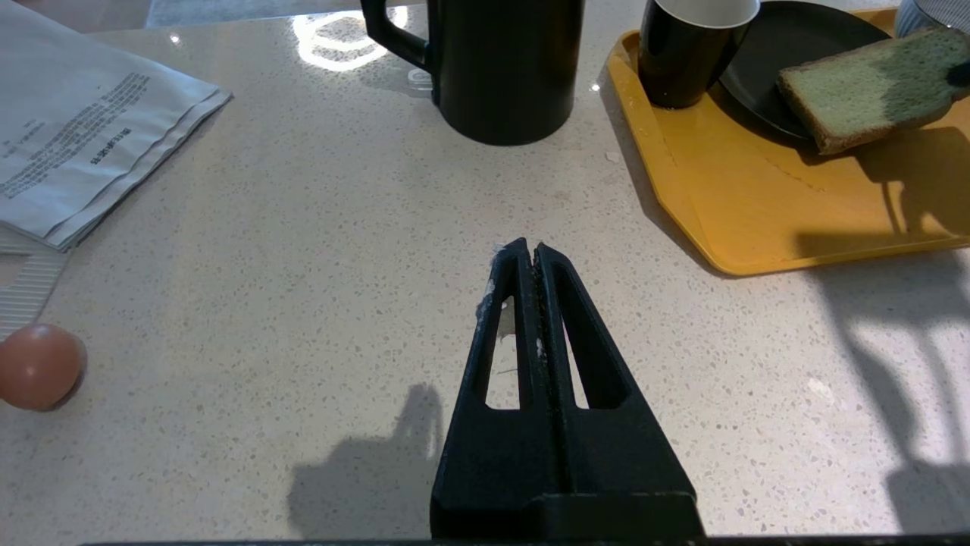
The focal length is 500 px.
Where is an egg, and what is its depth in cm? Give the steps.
Pixel: (38, 366)
Edges: (43, 324), (43, 411)
Size in the image = 411 − 324 = 87 px
Actual size ≈ 5.8 cm
Distance from the camera = focal length × actual size ÷ size in the image = 500 × 5.8 ÷ 87 = 33.3 cm
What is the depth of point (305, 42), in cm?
53.2
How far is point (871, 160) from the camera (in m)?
0.455
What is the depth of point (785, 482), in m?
0.320
